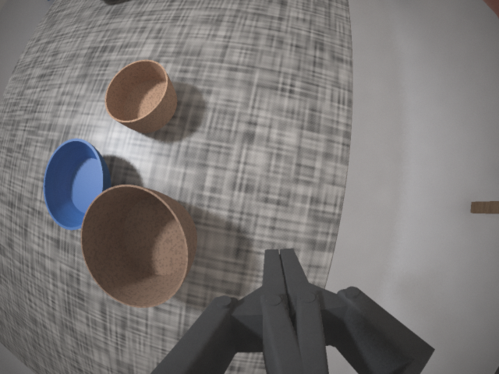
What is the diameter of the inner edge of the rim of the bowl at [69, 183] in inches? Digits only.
3
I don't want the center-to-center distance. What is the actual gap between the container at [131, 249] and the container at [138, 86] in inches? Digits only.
2
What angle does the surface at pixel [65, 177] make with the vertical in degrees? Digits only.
29
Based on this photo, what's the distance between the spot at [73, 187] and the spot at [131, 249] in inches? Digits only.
4
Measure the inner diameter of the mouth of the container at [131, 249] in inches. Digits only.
4
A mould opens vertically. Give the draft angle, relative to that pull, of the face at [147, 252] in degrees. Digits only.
90
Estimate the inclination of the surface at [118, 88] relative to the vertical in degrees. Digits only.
2
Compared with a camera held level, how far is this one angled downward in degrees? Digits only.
86
